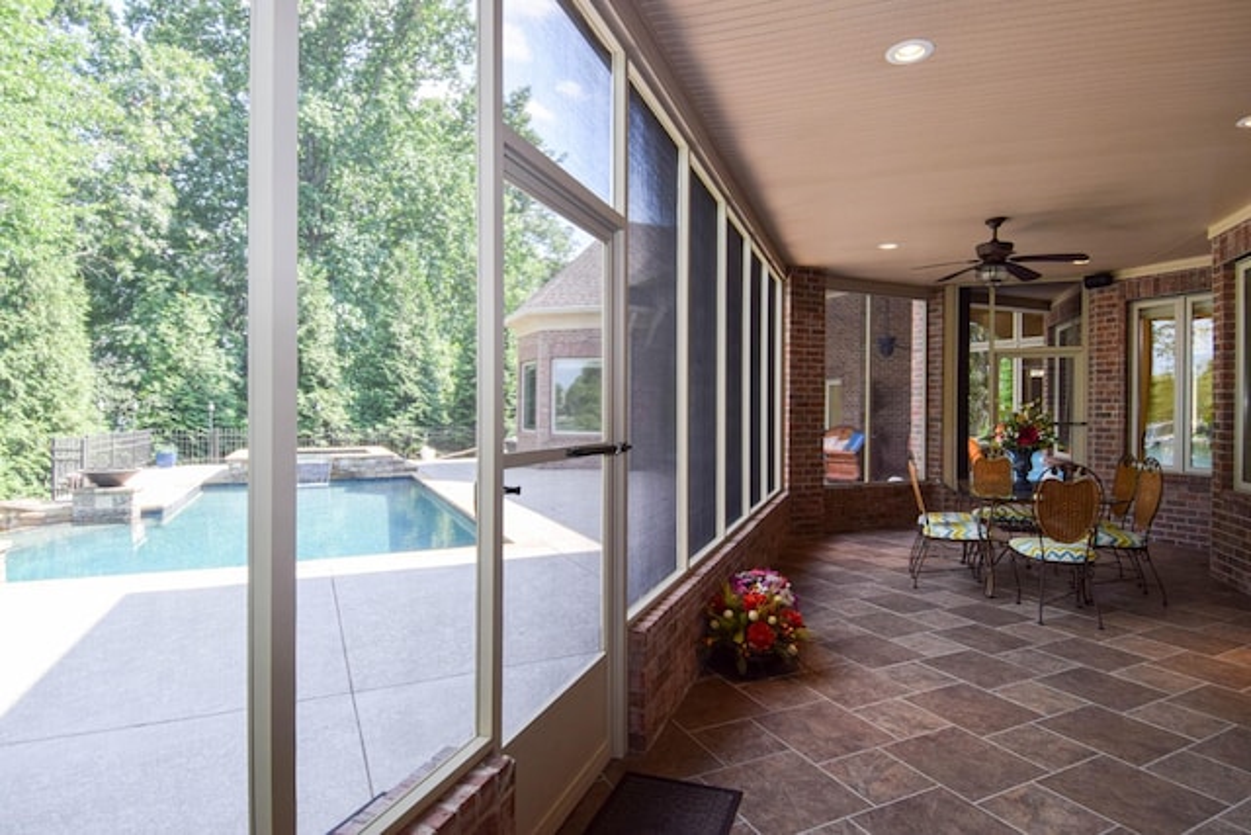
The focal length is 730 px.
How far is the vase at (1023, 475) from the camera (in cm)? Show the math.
Endpoints: (1024, 449), (1021, 495)
Actual size ~ 34.2 cm
Size in pixels = sqrt((1024 - 1021)**2 + (495 - 449)**2) = 46 px
Depth = focal length * actual size / size in pixels = 730 * 34.2 / 46 = 542.7 cm
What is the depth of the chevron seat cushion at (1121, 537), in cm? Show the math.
Endpoints: (1096, 534), (1148, 539)
Actual size ~ 33.7 cm
Size in pixels = sqrt((1148 - 1096)**2 + (539 - 534)**2) = 52 px
Depth = focal length * actual size / size in pixels = 730 * 33.7 / 52 = 473.1 cm
